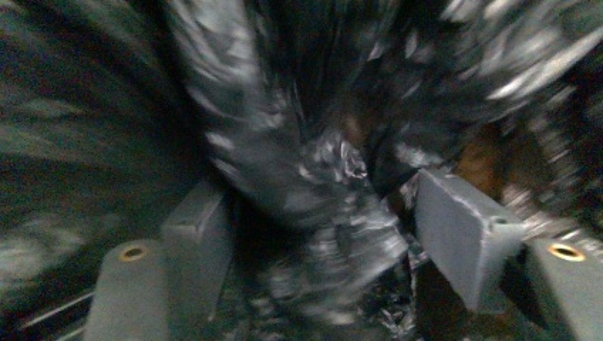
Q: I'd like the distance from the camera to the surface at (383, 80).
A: 9.4 cm from the camera.
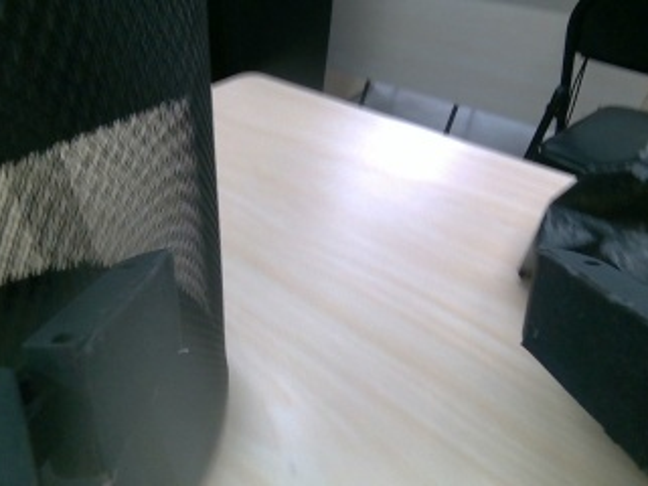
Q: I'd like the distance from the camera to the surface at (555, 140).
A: 98.9 cm from the camera.
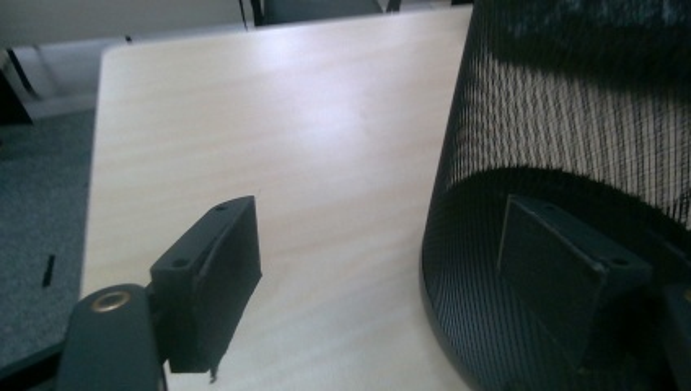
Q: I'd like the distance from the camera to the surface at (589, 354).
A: 6.8 cm from the camera.
